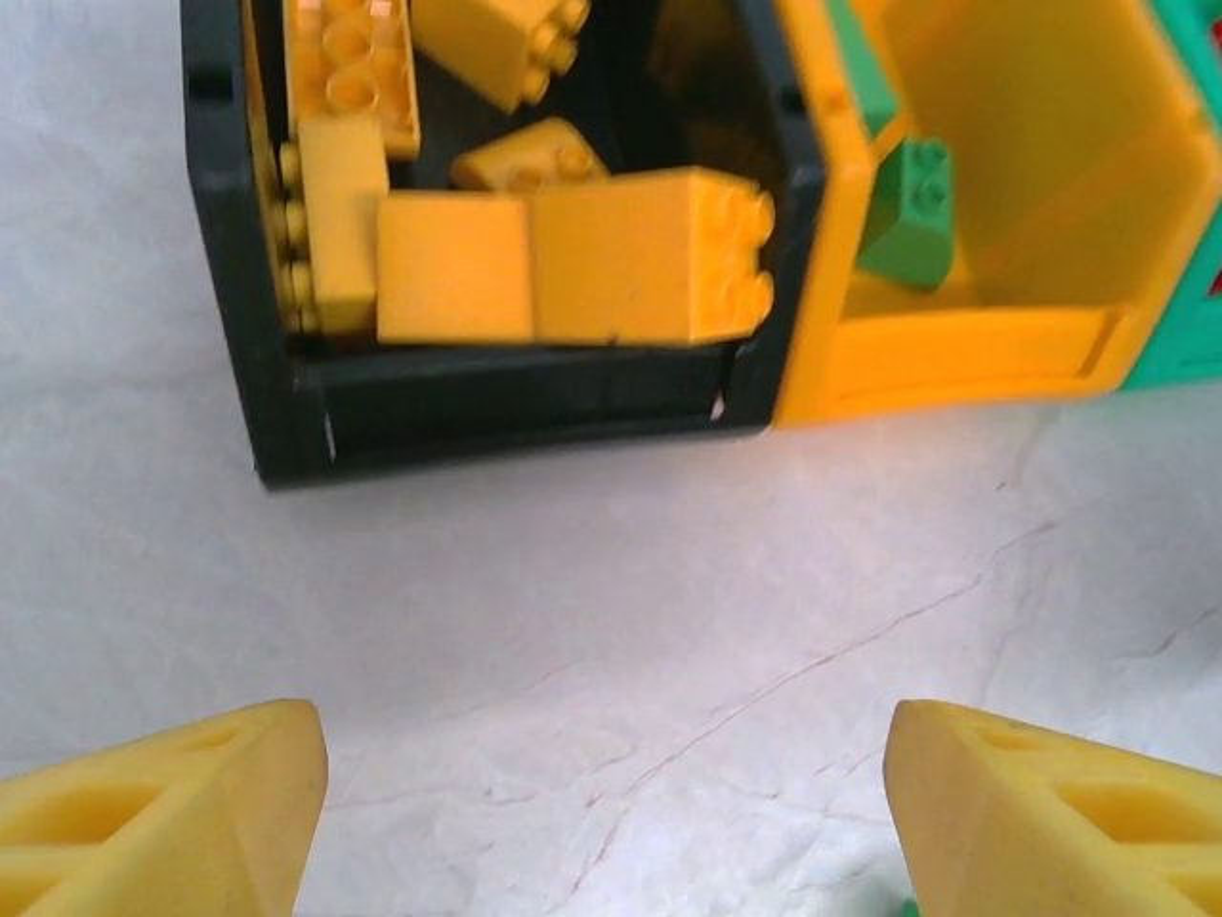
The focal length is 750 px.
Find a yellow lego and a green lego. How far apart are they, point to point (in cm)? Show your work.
Yellow lego: pixel (545, 153), depth ≈ 20.4 cm
Green lego: pixel (909, 224), depth ≈ 22.4 cm
Offset across the image ≈ 10.9 cm
Depth offset = 22.4 - 20.4 = 2.0 cm
Straight-line distance = √(offset across the image² + depth offset²) = √(10.9² + 2.0²) = 11.1 cm
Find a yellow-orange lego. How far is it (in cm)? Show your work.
Position in the image: (503, 46)
Opposite edges: (430, 56), (575, 56)
Apparent size = 575 - 430 = 145 px
Real size ≈ 4.4 cm
Depth = focal length × real size / apparent size = 750 × 4.4 / 145 = 22.8 cm
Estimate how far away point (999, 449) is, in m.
0.247
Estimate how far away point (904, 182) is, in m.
0.226
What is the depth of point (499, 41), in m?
0.210
